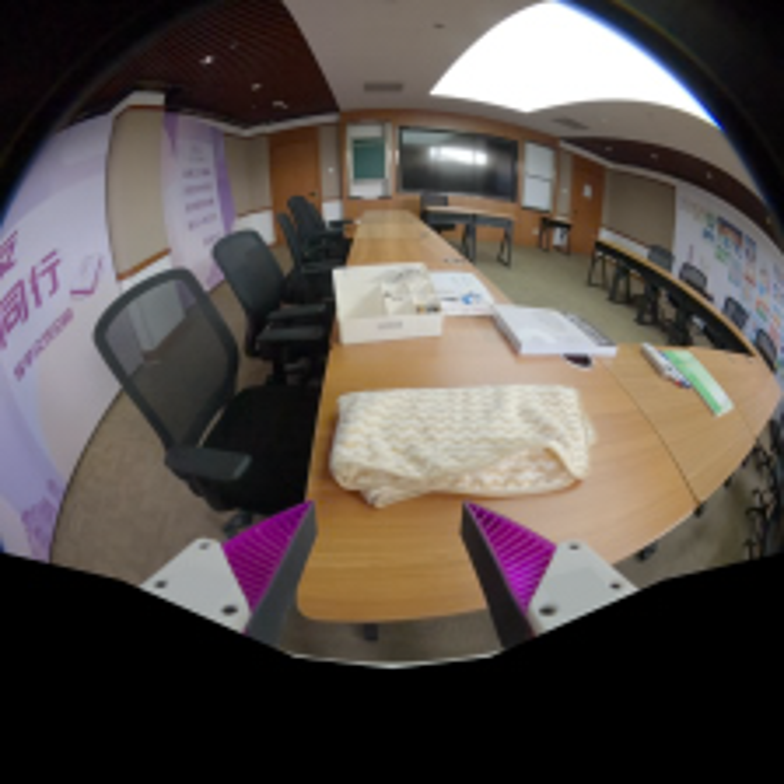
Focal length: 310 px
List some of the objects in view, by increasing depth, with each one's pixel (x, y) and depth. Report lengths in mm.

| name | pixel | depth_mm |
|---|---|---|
| cream folded blanket | [519, 439] | 367 |
| white book | [530, 330] | 618 |
| white storage box | [372, 302] | 659 |
| black mesh office chair | [166, 341] | 664 |
| white book | [460, 292] | 772 |
| black mesh office chair | [292, 341] | 938 |
| black mesh office chair | [313, 278] | 1649 |
| black mesh office chair | [316, 243] | 2194 |
| black mesh office chair | [442, 225] | 3930 |
| wooden door | [295, 169] | 4135 |
| large black display screen | [428, 159] | 4198 |
| wooden door | [586, 176] | 4291 |

